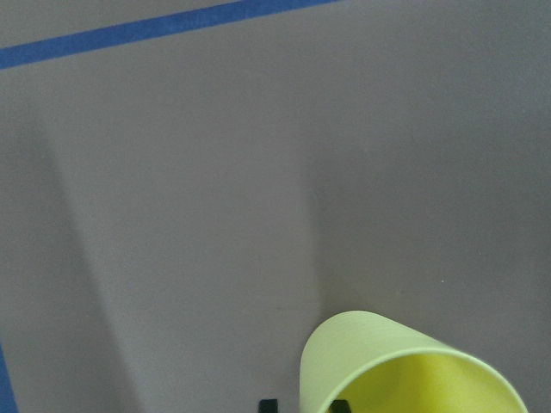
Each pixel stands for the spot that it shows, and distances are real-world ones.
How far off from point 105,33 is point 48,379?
0.174 metres

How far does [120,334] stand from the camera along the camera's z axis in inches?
7.87

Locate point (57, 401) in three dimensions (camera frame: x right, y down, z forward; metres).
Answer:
(-0.109, 0.096, 0.198)

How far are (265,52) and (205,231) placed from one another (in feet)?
0.310

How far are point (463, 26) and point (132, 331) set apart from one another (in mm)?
230

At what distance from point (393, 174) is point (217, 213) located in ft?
0.302

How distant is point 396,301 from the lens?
0.208 metres

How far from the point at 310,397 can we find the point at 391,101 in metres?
0.145

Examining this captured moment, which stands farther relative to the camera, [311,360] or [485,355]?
[485,355]

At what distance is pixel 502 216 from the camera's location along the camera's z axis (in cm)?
21.0

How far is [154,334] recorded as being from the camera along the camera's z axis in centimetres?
20.1

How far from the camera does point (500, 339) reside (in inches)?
8.32

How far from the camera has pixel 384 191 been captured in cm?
20.6

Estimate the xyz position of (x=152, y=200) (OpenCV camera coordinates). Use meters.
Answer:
(-0.061, -0.004, 0.199)

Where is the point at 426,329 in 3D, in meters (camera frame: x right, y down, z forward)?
(0.079, 0.063, 0.209)

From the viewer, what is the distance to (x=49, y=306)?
0.648 ft

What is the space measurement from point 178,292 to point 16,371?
88mm

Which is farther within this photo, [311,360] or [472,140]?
[472,140]

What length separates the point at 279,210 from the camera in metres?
0.203

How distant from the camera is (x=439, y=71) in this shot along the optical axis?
207 mm
